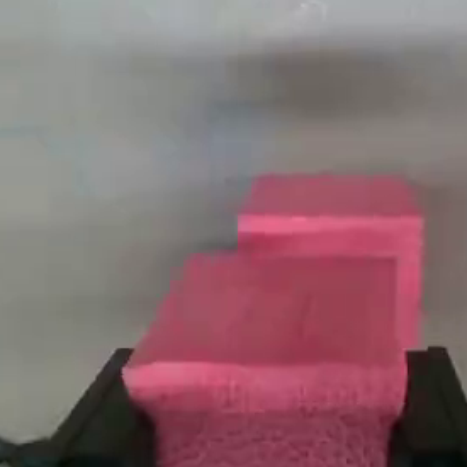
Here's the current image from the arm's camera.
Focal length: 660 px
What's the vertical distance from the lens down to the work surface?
27.3 cm

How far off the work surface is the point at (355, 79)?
0.0 cm

